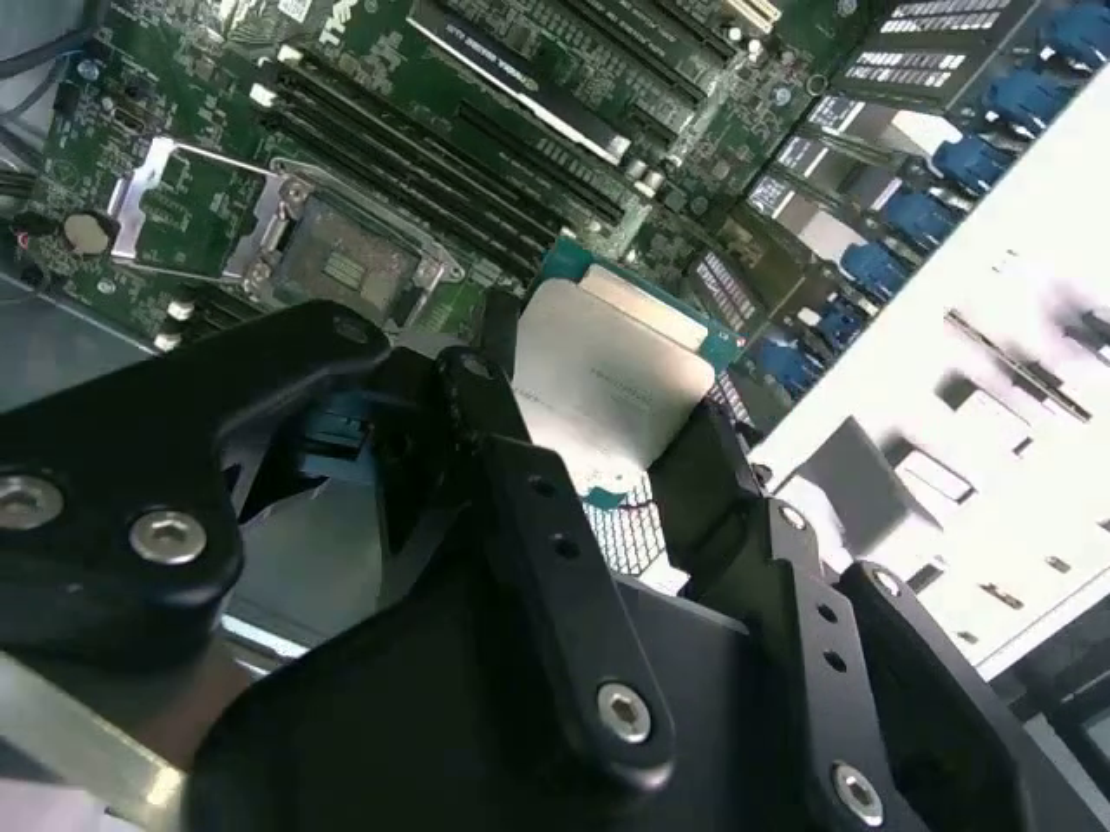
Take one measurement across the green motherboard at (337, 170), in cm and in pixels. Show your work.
Real span ≈ 33.8 cm
Opposite edges: (44, 170), (758, 170)
Apparent span = 758 - 44 = 714 px
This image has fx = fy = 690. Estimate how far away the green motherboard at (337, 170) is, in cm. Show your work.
Distance = focal length × real span / apparent span = 690 × 33.8 / 714 = 32.7 cm
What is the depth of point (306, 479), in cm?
10.0
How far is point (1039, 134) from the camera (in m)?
0.175
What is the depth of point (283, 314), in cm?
10.0
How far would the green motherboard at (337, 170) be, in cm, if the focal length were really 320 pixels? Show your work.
Distance = focal length × real span / apparent span = 320 × 33.8 / 714 = 15.1 cm
